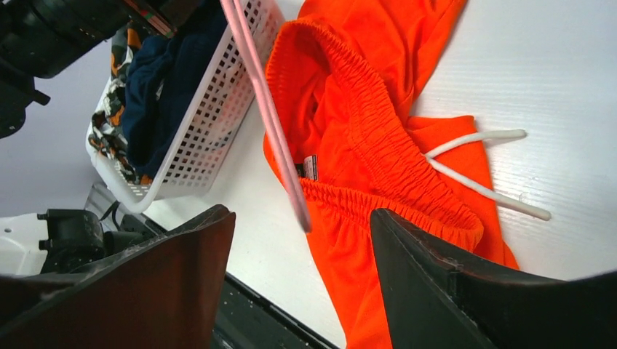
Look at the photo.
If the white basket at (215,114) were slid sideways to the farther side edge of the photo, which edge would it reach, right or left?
Right

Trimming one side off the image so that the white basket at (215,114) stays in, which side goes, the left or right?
Right

